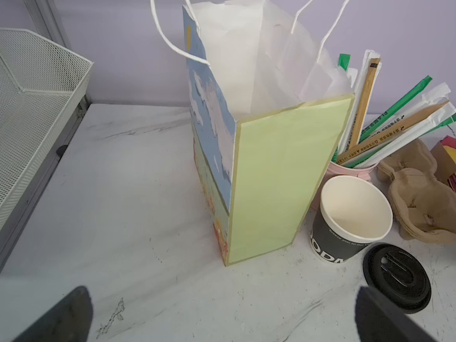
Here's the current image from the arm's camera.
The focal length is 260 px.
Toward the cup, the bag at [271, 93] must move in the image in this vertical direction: down.
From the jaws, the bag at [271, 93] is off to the right as seen in the photo.
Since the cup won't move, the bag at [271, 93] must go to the right in the image to meet it.
